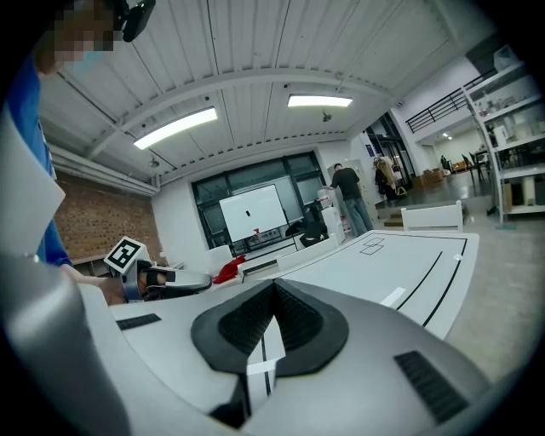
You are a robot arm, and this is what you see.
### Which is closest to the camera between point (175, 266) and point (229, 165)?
Going with point (175, 266).

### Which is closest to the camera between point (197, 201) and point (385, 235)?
Going with point (385, 235).

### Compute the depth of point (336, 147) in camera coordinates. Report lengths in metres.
It's roughly 3.28 m from the lens.

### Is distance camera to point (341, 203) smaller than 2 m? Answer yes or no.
No

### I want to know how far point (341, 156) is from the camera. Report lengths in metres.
Point (341, 156) sits about 3.28 m away.

